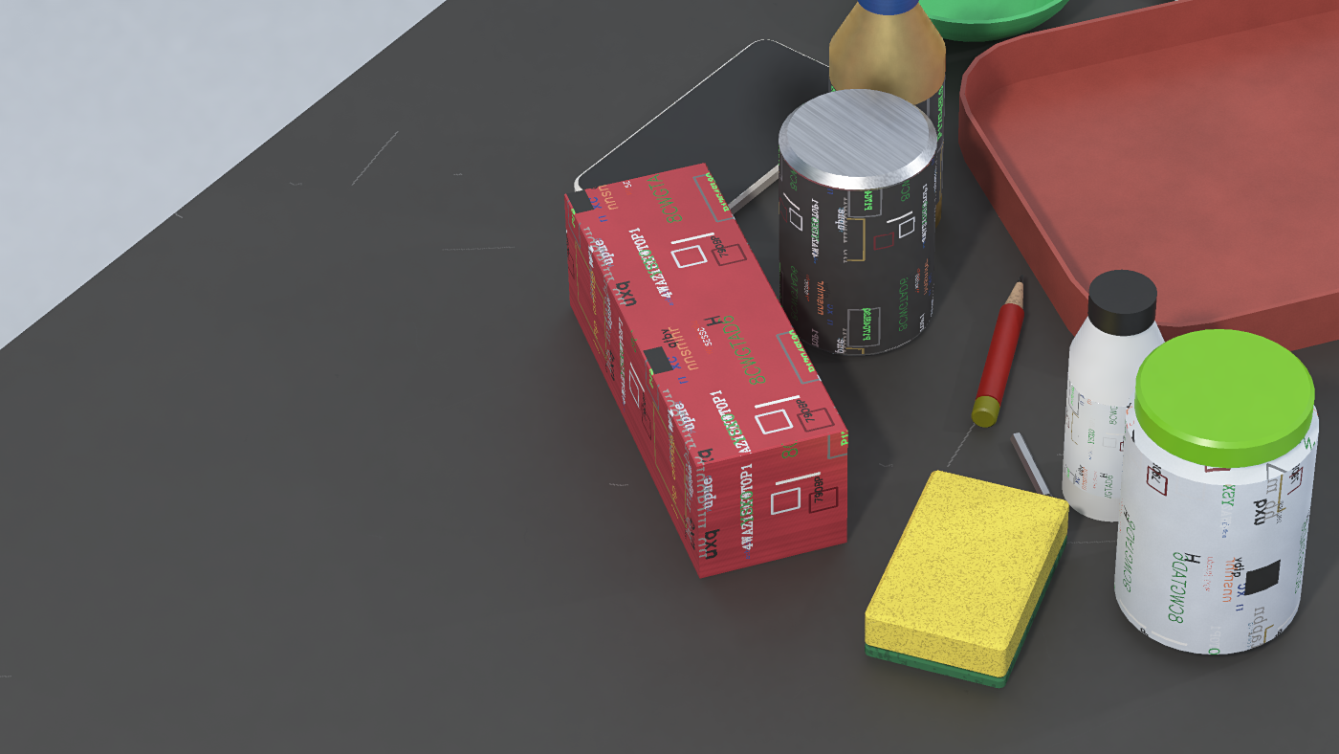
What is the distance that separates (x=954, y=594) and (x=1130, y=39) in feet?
1.410

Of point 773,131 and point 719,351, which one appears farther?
point 773,131

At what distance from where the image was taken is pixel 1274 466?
1740 millimetres

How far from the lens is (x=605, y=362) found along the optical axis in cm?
194.6

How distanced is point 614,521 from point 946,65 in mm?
376

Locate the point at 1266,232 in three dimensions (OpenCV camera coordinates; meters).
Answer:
(0.293, -0.071, 2.021)

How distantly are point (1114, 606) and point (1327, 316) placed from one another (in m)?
0.209

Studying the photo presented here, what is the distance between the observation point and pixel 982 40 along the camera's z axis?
212.4 cm

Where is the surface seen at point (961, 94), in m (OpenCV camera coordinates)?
(0.147, -0.142, 2.065)

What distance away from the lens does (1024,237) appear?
6.588 feet

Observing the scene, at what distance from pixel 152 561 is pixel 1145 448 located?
45.7cm

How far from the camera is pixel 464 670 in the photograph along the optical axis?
1816 mm

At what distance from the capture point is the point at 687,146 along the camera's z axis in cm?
207.4

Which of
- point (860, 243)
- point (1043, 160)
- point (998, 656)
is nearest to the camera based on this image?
point (998, 656)

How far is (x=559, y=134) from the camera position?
2097 millimetres

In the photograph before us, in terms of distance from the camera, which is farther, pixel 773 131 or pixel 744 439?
pixel 773 131

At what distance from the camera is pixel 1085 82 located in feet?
6.935
